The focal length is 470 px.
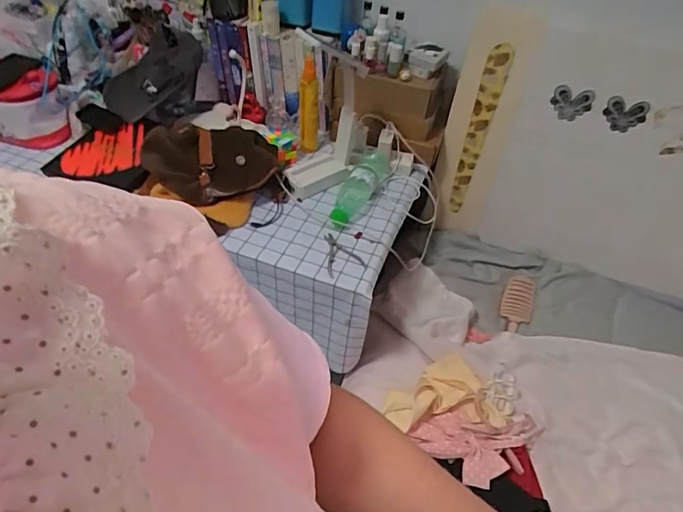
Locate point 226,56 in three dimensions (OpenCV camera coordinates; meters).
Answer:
(-0.255, -0.444, 1.053)

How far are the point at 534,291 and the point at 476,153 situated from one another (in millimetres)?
350

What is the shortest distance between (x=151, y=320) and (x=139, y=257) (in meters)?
0.027

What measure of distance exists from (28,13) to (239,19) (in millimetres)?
606

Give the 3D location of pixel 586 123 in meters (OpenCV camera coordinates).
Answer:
(0.513, -0.278, 0.992)

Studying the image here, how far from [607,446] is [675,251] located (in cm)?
51.4

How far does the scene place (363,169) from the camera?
972 mm

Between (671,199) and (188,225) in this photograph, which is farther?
(671,199)

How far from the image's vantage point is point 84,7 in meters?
1.223

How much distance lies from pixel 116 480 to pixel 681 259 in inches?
51.68

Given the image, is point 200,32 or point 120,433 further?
point 200,32

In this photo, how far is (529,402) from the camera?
967mm

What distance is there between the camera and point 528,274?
115.4cm

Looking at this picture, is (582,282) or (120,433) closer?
(120,433)

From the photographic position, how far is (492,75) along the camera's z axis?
1.011m

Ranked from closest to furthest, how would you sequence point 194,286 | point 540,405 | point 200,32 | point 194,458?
point 194,458 → point 194,286 → point 540,405 → point 200,32

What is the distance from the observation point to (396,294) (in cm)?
107.5

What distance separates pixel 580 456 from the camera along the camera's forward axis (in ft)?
2.938

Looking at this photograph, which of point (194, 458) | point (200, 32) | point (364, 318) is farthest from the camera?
point (200, 32)

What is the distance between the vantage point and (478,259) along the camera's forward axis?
1.186 meters

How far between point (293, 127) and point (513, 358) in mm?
714

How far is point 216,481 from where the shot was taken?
0.197 metres

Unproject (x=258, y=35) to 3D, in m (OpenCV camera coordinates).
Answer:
(-0.180, -0.476, 1.025)
